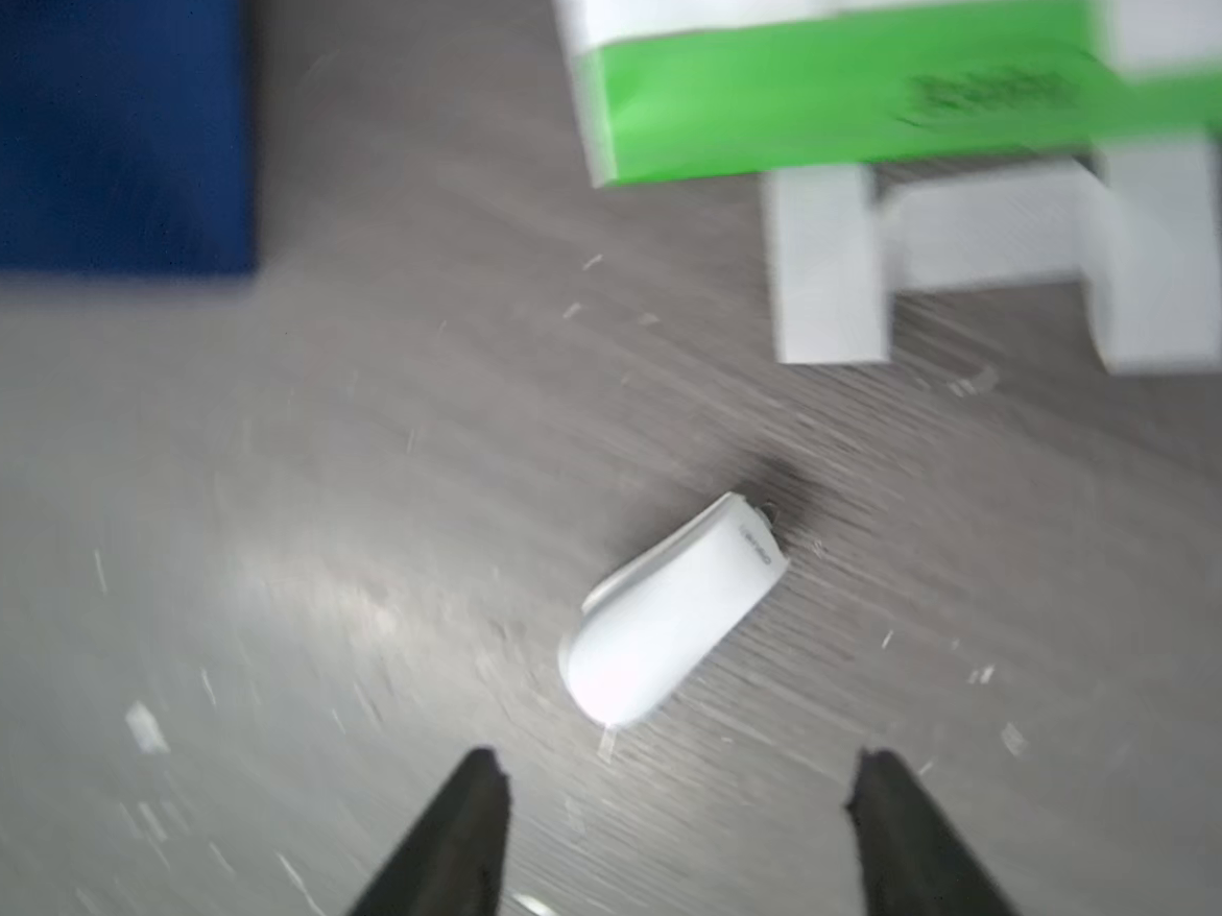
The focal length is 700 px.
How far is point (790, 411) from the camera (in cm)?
18.9
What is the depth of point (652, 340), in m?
0.194
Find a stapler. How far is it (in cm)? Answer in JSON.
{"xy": [673, 609], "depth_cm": 16.3}
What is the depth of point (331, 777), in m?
0.214
